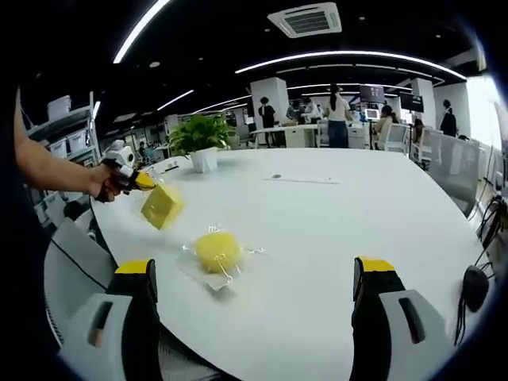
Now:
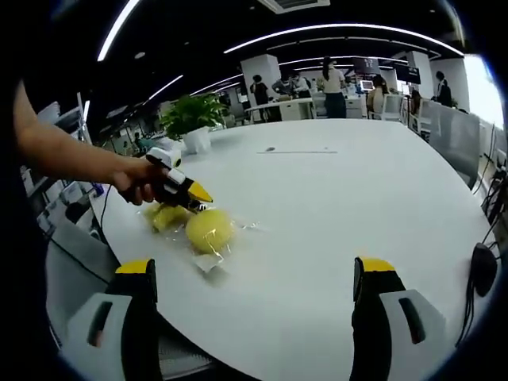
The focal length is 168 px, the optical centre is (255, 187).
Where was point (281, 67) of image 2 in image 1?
[289, 91]
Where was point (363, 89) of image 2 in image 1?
[367, 117]
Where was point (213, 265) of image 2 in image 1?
[222, 285]
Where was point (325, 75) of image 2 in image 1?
[333, 104]
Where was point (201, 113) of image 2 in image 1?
[211, 134]
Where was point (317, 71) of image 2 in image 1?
[323, 98]
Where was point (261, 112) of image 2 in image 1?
[266, 135]
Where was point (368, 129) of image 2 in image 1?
[370, 160]
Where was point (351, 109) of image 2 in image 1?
[354, 137]
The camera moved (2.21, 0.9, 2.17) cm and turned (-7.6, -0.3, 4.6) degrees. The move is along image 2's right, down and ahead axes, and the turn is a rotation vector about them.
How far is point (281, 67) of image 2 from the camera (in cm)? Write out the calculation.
In image 1: (289, 91)
Lens distortion: too large to triangulate
Estimated depth ~ 493.2 cm
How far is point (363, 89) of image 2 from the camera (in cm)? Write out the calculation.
In image 1: (367, 117)
Lens distortion: too large to triangulate
Estimated depth ~ 214.1 cm
